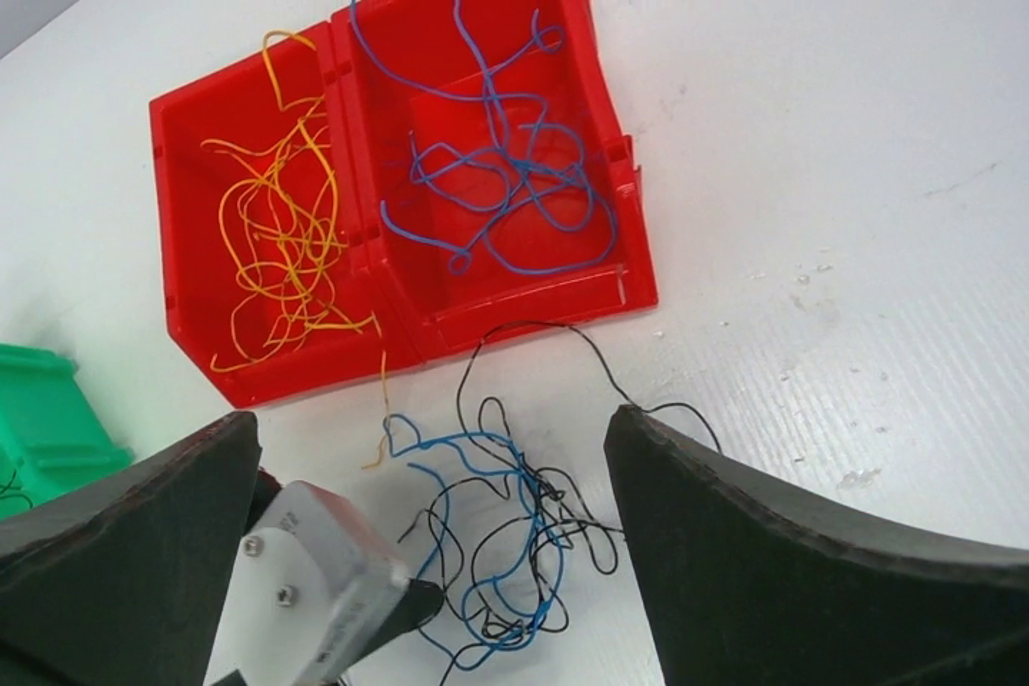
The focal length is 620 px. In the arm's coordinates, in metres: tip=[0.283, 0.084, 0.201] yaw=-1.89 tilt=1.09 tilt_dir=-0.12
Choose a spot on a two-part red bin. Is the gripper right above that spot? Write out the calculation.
Two-part red bin: at (438, 306)
Spot straight below the gripper: (566, 441)
Gap right in the image: about -0.061 m
Gap up in the image: about 0.072 m
Image right, in the arm's axes = (cos(yaw), sin(yaw)) = (cos(-1.89), sin(-1.89)) = (-0.314, -0.949)
Image up, in the arm's axes = (-sin(yaw), cos(yaw)) = (0.949, -0.314)
Move = gap right * image right + gap up * image up = -0.061 * (-0.314, -0.949) + 0.072 * (0.949, -0.314) = (0.087, 0.035) m
Goal = tip + move = (0.283, 0.084) + (0.087, 0.035) = (0.370, 0.119) m
Length of the move = sqrt(0.087^2 + 0.035^2) = 0.094 m
Lined up (within 0.02 m)? 0.094 >= 0.02, so no
